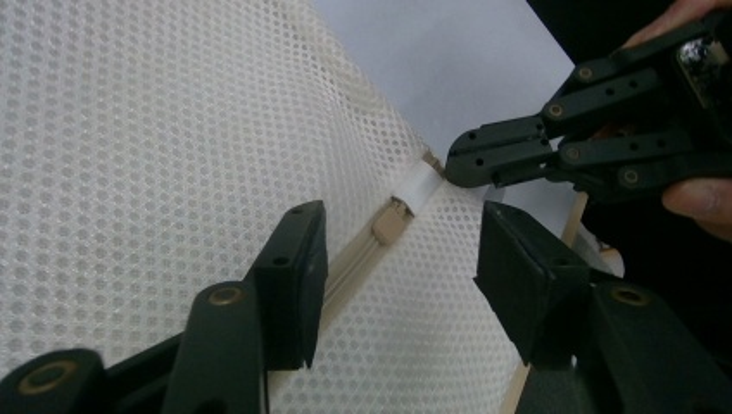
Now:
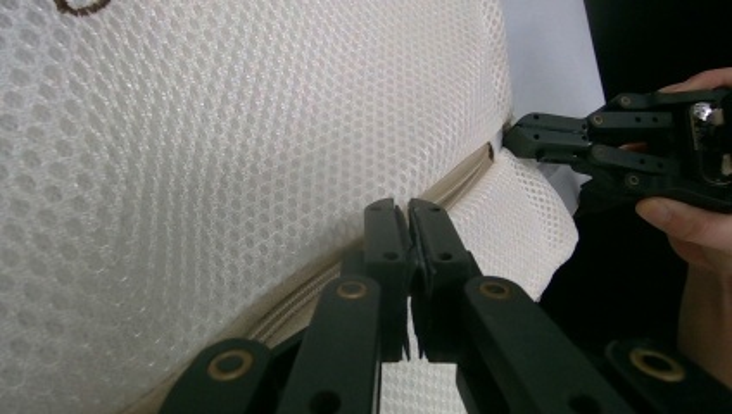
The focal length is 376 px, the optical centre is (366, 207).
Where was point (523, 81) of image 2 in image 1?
[444, 102]
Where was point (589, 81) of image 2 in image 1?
[548, 54]
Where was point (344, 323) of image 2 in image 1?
on the gripper
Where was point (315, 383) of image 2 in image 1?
on the gripper
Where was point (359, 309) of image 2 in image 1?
on the gripper
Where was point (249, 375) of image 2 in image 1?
on the gripper
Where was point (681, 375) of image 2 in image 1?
on the gripper
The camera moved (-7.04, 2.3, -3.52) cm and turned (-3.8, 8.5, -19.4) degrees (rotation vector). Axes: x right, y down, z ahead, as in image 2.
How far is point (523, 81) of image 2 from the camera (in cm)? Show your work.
Same point in image 1: (444, 102)
Lens distortion: small
With the camera's turn undone = (444, 102) rotated by (3.8, -8.5, 19.4) degrees = (423, 101)
Shift in x = 423 - 523 = -100 px
Pixels from centre = 423 - 366 = 57 px
Depth = (focal length × move right - pixels from centre × move ahead) / shift = (376 × (-7.04) - 57 × (-3.52)) / (-100) = (-2647.04 - (-200.64)) / (-100) = -2446.4 / (-100) = 24.5 cm
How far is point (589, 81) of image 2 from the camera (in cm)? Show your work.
Same point in image 1: (548, 54)
Lens distortion: small
With the camera's turn undone = (548, 54) rotated by (3.8, -8.5, 19.4) degrees = (529, 94)
Shift in x = 529 - 589 = -60 px
Pixels from centre = 529 - 366 = 163 px
Depth = (focal length × move right - pixels from centre × move ahead) / shift = (376 × (-7.04) - 163 × (-3.52)) / (-60) = (-2647.04 - (-573.76)) / (-60) = -2073.28 / (-60) = 34.6 cm
